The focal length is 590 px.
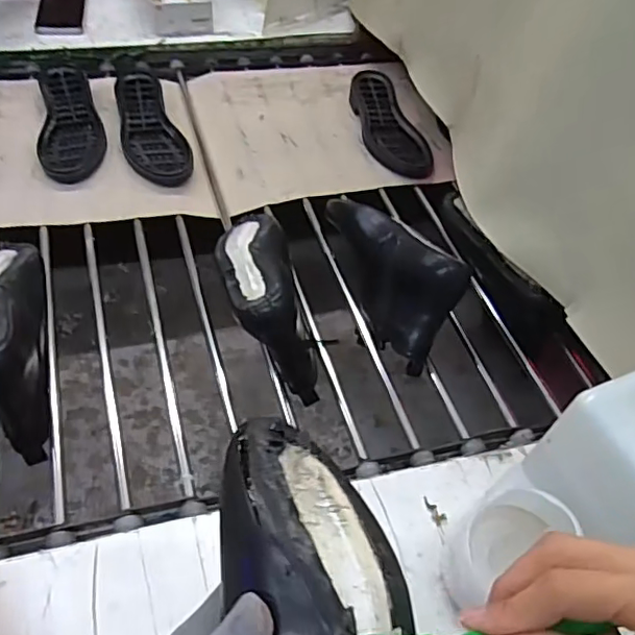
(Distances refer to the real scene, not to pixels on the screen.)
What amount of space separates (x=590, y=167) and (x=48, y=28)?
3.117 ft

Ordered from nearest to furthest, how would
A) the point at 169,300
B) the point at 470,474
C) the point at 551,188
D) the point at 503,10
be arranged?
1. the point at 470,474
2. the point at 551,188
3. the point at 503,10
4. the point at 169,300

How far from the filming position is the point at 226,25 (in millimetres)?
1100

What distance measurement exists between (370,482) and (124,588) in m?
0.228

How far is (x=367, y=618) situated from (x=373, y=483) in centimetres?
29.0

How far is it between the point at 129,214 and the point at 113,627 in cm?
52.8

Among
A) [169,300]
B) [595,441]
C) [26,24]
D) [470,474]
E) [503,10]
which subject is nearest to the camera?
[595,441]

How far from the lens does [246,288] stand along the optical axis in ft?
2.041

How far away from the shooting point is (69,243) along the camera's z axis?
895 millimetres

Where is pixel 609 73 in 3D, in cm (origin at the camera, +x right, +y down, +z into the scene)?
(27.6, -23.0, 56.0)

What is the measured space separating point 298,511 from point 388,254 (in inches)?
17.73

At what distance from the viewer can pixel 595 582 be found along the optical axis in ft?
0.729

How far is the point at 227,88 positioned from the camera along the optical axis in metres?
1.032

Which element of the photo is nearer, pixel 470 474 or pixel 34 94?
pixel 470 474

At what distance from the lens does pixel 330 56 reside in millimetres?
1126

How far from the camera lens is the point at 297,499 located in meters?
0.281

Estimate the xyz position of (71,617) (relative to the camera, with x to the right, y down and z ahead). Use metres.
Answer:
(-0.191, 0.233, 0.447)

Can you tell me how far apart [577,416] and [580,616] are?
23.7cm

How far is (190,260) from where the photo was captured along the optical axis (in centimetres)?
76.9

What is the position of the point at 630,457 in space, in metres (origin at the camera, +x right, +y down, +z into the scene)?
(0.219, 0.098, 0.405)

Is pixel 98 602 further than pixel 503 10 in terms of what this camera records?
No

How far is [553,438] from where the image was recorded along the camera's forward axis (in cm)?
46.6

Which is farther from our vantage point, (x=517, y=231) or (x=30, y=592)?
(x=517, y=231)
